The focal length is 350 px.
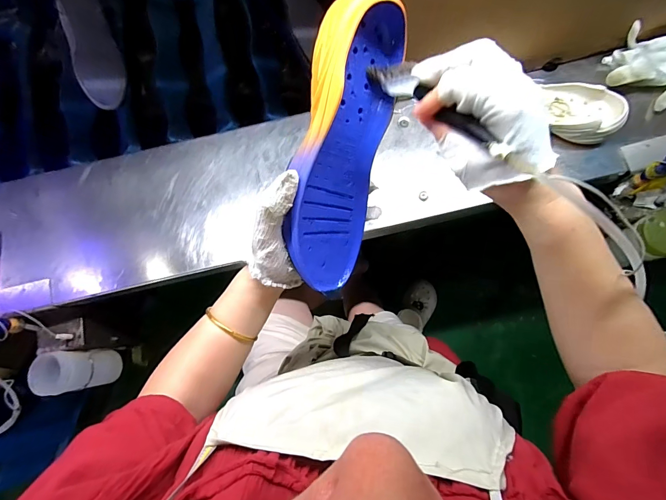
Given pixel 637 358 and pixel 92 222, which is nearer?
pixel 637 358

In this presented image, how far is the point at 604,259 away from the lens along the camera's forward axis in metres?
0.257

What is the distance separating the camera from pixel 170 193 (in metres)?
0.632

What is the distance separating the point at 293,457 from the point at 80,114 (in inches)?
31.98

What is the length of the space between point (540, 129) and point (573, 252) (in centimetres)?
9.5

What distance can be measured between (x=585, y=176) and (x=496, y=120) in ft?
1.416

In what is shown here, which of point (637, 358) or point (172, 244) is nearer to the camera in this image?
point (637, 358)

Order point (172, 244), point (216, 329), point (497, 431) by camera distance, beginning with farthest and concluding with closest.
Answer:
1. point (172, 244)
2. point (216, 329)
3. point (497, 431)

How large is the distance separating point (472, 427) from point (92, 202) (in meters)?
0.694

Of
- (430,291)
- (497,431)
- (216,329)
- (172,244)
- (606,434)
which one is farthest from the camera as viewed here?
(430,291)

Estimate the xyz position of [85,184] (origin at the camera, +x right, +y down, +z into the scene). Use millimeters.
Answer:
(-437, -113, 659)

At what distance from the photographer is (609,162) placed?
0.567m

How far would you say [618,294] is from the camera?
260mm

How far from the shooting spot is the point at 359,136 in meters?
0.351

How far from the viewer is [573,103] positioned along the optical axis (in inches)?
22.86

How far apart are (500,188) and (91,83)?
2.505ft

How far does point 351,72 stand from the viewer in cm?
32.1

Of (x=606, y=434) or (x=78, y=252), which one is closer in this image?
(x=606, y=434)

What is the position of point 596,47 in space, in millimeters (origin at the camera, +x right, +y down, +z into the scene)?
(449, -343, 602)

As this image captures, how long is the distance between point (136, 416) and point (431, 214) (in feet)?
1.563

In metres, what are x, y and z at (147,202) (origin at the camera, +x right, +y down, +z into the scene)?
(-0.320, -0.080, 0.639)

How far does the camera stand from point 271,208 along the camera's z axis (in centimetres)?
30.9

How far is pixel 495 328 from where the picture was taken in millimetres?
1207
